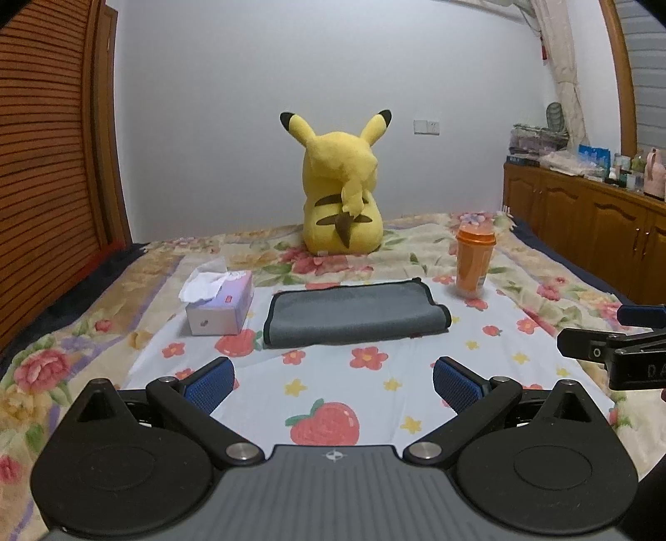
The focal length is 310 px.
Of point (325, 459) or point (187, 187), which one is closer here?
point (325, 459)

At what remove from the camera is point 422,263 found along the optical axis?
31.56 inches

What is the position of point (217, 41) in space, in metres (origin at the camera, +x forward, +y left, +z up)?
(1.304, 0.711, 1.469)

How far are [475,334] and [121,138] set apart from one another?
216.9 cm

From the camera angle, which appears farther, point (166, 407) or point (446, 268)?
point (446, 268)

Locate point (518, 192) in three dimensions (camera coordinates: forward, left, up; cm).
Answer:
(169.9, -118.3, 62.5)

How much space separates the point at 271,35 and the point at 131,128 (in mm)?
1041

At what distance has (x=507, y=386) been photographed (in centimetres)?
8.7

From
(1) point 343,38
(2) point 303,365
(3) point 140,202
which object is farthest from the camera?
(3) point 140,202

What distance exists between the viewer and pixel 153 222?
1.750 metres

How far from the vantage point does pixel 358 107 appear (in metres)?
1.600

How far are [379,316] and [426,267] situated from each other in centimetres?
32.8

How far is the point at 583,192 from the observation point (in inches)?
43.83

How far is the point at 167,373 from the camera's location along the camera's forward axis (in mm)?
395

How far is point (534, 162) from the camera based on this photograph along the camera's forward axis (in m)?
1.476

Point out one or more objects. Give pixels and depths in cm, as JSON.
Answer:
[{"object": "floral bedsheet", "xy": [104, 299], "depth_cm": 58.8}, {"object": "tissue box", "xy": [220, 301], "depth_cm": 48.1}, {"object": "yellow Pikachu plush", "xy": [341, 187], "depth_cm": 81.5}, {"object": "pale strawberry-print cloth", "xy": [333, 382], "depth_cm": 39.1}, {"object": "orange lidded cup", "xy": [473, 260], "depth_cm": 54.9}]

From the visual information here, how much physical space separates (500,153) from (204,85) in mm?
1944

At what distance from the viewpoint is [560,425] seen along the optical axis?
0.059 m
